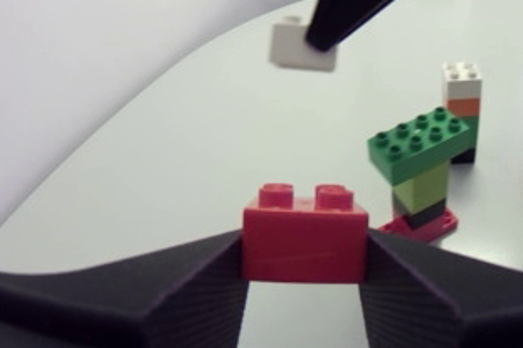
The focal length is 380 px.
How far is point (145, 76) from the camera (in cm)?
66.9
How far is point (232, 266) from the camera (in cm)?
8.4
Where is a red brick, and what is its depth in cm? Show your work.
Pixel: (306, 226)
Edge pixels: (243, 233), (367, 233)
Size in the image = 367 − 243 = 124 px
Actual size ≈ 3.2 cm
Distance from the camera = focal length × actual size / size in the image = 380 × 3.2 / 124 = 9.8 cm
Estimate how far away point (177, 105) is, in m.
0.563
